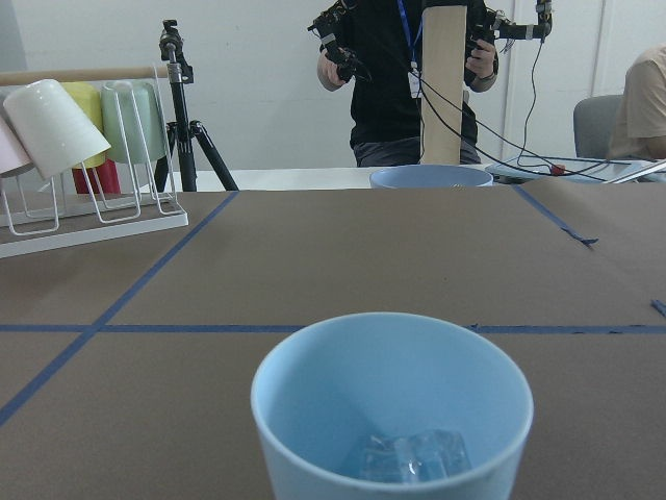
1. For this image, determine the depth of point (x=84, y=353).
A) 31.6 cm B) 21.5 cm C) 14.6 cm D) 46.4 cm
A)
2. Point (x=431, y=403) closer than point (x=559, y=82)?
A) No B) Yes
B)
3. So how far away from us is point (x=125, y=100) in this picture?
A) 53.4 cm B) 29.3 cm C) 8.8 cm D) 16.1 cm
A)
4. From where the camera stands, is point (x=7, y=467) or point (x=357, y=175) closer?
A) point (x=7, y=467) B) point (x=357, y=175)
A)
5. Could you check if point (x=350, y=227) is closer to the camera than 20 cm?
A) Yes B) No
B)
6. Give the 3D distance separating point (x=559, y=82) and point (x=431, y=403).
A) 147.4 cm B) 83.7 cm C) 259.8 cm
C)
